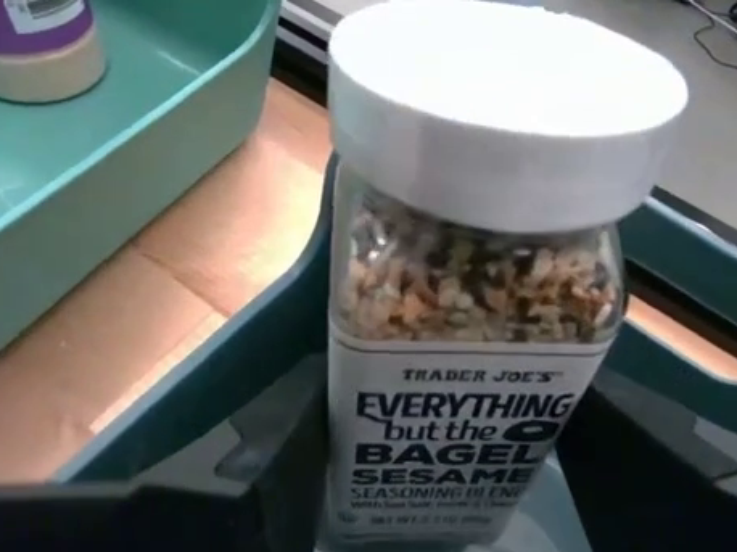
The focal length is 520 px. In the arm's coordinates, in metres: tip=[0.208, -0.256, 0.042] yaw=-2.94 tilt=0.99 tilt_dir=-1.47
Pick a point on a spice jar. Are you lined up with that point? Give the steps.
Spice jar: at (506, 107)
Spot straight below the gripper: (436, 379)
Offset right in the picture ≈ -0.009 m, after correcting for the viewing angle (in raw pixels, the point is right of the landing spot)
Offset up in the picture ≈ -0.002 m
Picture right, in the arm's axes = (cos(yaw), sin(yaw)) = (cos(-2.94), sin(-2.94)) = (-0.980, -0.200)
Picture up, in the arm's axes = (-sin(yaw), cos(yaw)) = (0.200, -0.980)
Move = offset right × picture right + offset up × picture up = -0.009 × (-0.980, -0.200) + (-0.002) × (0.200, -0.980) = (0.008, 0.004) m
Goal = tip + move = (0.208, -0.256) + (0.008, 0.004) = (0.216, -0.252) m
Distance to move = √(0.008² + 0.004²) = 0.009 m
Lined up (within 0.02 m)? 0.009 < 0.02, so yes
